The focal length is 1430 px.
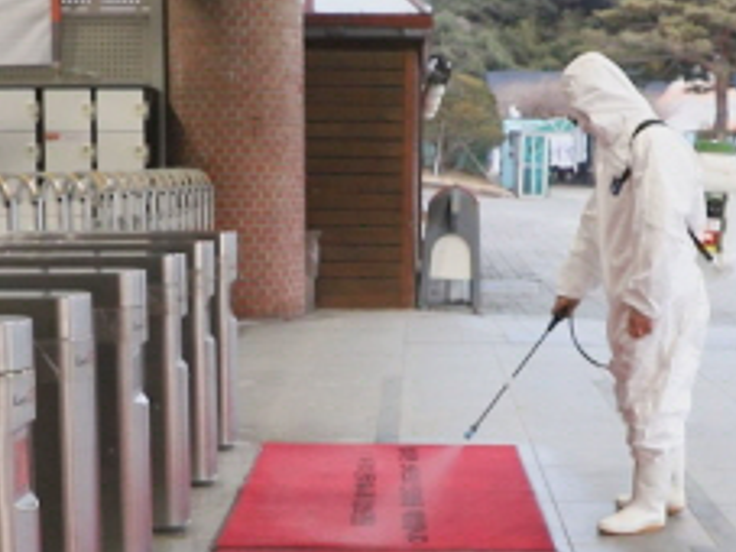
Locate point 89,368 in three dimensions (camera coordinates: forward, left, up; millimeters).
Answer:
(3283, 642, -213)

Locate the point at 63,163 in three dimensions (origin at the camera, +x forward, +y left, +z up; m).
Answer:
(10.53, 2.22, 0.81)

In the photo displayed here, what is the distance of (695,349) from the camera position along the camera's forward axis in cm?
467

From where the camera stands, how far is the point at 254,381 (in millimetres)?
7850

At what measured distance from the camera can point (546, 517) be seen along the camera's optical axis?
15.9 feet

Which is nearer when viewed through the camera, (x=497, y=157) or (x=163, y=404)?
(x=163, y=404)

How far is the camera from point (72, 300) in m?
3.19

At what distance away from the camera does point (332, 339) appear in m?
9.64

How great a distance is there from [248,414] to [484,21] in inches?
818

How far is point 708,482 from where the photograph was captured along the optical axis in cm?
541

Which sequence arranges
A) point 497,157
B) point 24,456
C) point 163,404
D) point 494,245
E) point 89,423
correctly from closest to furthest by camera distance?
point 24,456
point 89,423
point 163,404
point 494,245
point 497,157

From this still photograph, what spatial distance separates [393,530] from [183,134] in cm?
639

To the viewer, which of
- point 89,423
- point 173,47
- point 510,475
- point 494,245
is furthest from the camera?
point 494,245

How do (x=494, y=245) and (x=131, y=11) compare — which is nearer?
(x=131, y=11)

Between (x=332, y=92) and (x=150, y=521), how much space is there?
7.67 m

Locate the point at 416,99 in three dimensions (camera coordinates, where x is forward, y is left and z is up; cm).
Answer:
(1163, -39, 141)

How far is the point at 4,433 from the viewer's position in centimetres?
269

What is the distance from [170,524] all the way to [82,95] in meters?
6.34

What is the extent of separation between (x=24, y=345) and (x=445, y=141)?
21.0 metres

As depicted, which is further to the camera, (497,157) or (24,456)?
(497,157)

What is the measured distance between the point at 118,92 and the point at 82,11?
702 millimetres

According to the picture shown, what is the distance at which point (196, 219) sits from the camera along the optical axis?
9752 mm

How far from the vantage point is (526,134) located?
79.4ft
